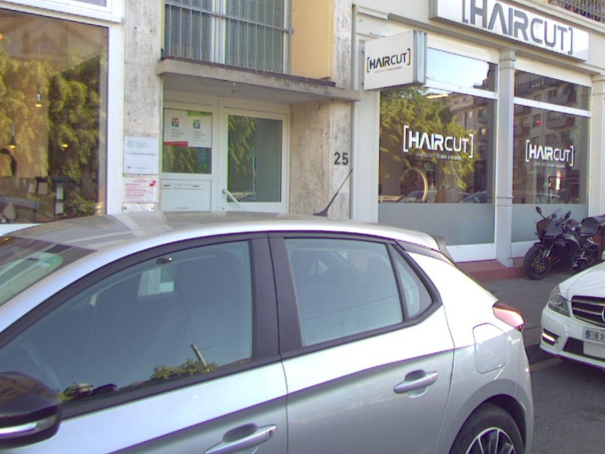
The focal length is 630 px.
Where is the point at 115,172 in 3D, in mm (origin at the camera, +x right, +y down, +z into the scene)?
(-1791, -513, 6212)

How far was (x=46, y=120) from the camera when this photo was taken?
8.70 m

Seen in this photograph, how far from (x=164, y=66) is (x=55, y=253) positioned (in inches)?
180

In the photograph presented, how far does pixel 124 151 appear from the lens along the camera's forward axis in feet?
20.4

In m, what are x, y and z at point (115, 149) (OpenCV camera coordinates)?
(-1.79, -0.73, 6.21)

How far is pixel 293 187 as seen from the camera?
8329 millimetres

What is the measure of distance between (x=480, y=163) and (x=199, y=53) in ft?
15.5

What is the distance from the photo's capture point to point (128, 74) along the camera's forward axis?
6209mm

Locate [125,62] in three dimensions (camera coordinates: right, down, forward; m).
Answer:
(-1.70, -1.53, 6.18)

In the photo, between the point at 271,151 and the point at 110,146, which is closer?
the point at 110,146

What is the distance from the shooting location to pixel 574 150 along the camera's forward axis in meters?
11.2

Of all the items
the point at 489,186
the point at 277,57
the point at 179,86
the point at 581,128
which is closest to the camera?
the point at 179,86

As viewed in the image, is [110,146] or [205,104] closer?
[110,146]

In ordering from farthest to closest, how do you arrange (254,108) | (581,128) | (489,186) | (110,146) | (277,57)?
(581,128)
(489,186)
(277,57)
(254,108)
(110,146)

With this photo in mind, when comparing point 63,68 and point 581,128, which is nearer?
point 63,68

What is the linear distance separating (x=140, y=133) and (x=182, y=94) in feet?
4.33

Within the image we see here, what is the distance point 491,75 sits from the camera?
9.95m

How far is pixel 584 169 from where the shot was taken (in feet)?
38.7

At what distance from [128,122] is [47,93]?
3050mm

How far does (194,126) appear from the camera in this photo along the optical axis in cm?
756

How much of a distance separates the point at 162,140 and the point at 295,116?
182cm

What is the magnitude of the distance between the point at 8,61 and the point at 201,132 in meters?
4.73

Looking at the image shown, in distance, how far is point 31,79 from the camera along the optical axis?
9.29 m
